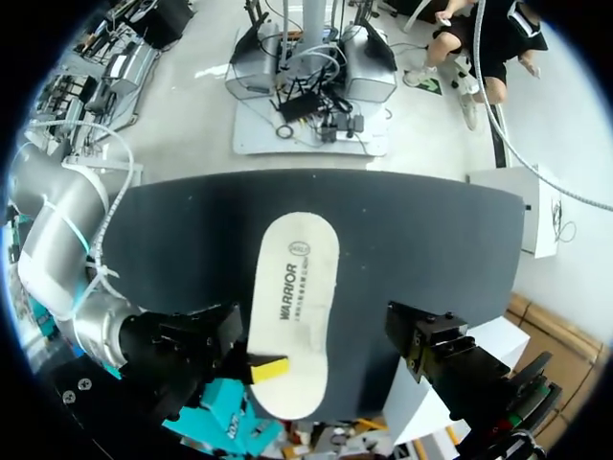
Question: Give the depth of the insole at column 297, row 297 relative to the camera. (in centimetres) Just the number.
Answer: 16.7

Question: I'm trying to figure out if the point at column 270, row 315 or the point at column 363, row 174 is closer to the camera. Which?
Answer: point at column 270, row 315

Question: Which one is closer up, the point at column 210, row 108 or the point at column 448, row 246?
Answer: point at column 448, row 246

